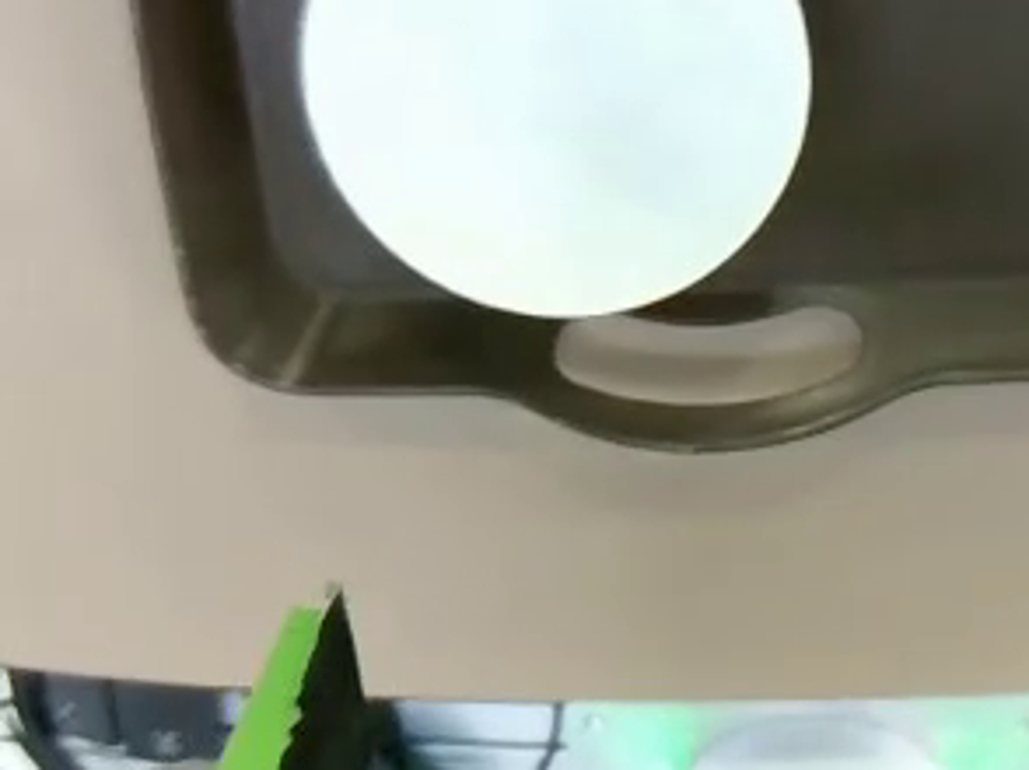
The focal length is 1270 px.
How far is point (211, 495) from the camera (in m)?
0.39
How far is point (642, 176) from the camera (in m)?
0.28
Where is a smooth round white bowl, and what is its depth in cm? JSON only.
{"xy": [551, 29], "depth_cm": 27.0}
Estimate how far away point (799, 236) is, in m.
0.34
